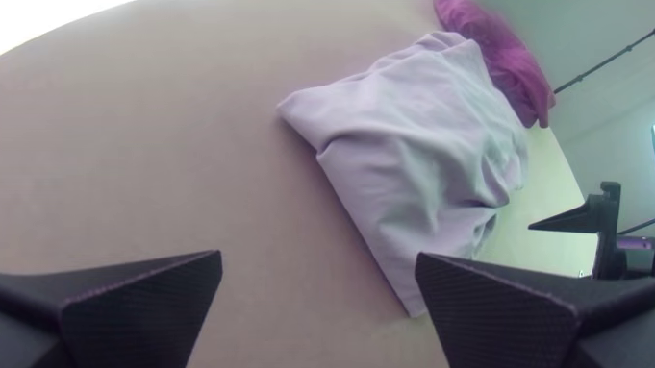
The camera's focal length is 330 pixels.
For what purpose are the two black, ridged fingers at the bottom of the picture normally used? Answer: They are normally used for grasping and holding objects.
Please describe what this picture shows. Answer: The picture shows a pale lavender cloth item lying on a table with a bunched magenta fabric behind it, two black gripper fingers in the foreground, and another dark pointed device at the right.
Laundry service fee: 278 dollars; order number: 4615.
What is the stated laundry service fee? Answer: The stated laundry service fee is 278 dollars.
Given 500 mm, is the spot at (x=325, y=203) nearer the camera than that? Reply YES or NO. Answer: YES
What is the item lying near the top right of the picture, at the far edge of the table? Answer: It is a bunched-up piece of magenta fabric.
